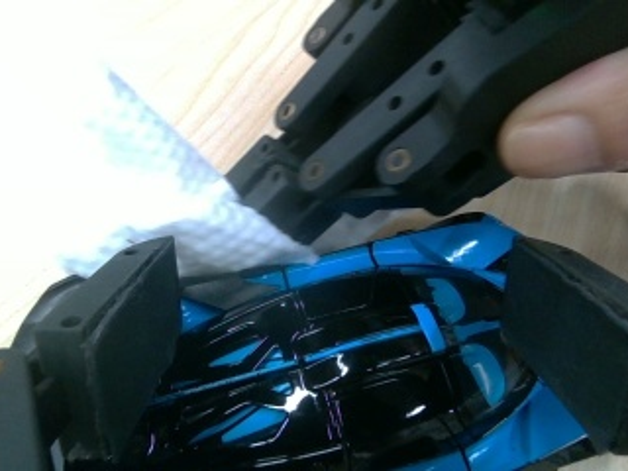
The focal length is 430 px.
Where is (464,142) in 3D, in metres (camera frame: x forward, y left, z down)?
(0.073, -0.025, -0.016)

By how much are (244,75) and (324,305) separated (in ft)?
0.451

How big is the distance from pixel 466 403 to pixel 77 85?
109 mm

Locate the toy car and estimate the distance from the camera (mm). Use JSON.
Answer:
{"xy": [346, 362], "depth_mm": 90}

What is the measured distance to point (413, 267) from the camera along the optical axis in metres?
0.114

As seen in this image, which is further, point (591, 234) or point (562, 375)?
point (591, 234)

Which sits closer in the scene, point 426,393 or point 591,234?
point 426,393

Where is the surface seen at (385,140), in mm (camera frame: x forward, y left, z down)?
(82, -14, -18)

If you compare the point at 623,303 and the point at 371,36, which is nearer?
the point at 623,303

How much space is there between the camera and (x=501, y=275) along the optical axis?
11.7 cm

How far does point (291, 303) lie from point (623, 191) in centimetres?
15.1

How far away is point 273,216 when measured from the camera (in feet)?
0.323

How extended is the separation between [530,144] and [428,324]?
4.5cm

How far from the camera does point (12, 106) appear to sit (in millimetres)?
176

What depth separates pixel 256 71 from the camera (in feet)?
0.658

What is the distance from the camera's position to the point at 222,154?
6.63 inches

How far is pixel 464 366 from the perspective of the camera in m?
0.095

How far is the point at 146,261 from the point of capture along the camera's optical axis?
3.33 inches

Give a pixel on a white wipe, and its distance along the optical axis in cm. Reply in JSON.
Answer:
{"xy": [150, 185], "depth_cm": 10.4}
